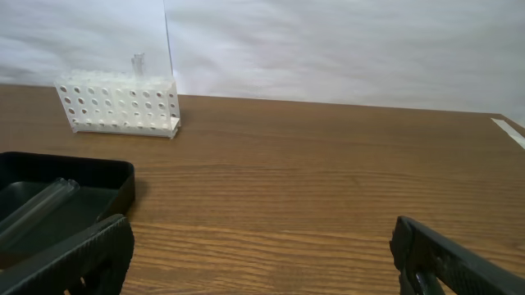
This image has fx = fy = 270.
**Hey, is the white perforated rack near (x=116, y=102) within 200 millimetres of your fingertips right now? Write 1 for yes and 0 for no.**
0

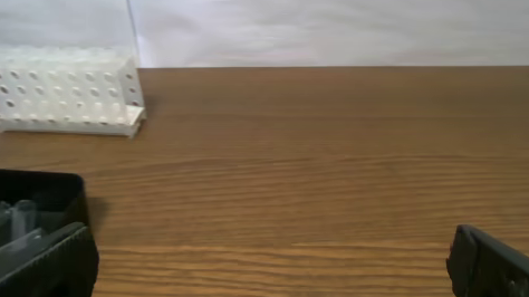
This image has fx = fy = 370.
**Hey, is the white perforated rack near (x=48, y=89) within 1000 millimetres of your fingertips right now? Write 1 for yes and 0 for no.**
1

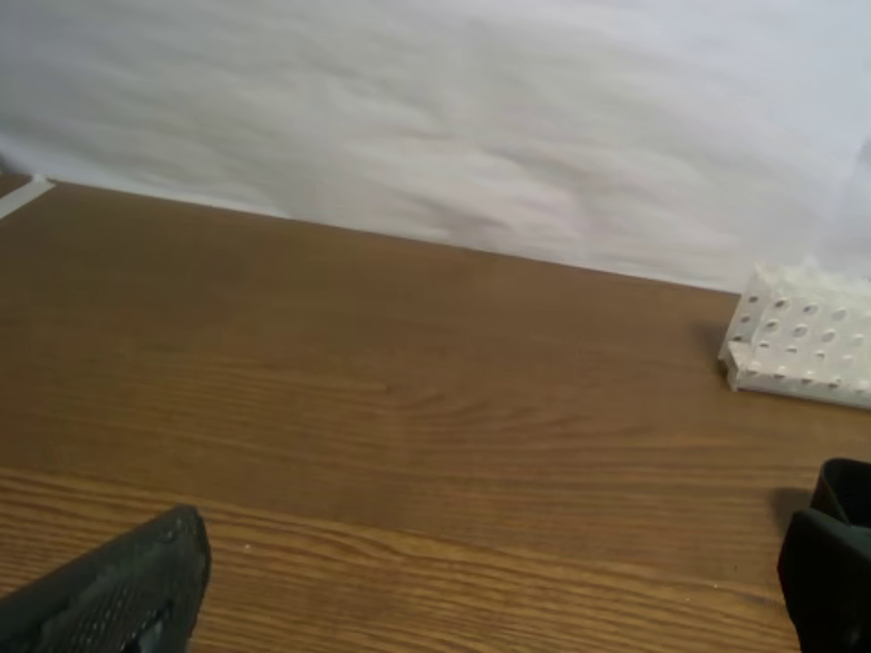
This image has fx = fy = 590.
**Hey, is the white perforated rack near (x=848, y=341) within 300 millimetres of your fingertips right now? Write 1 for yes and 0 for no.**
0

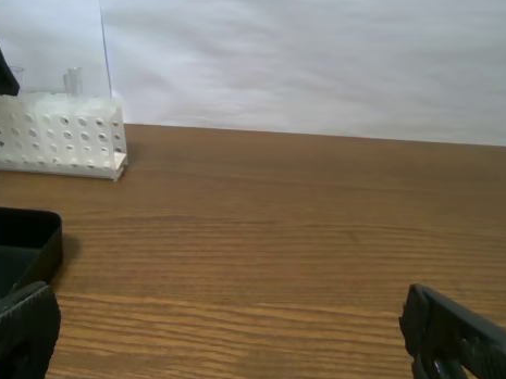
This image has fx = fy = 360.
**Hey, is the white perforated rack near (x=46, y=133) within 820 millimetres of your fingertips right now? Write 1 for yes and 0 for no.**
1

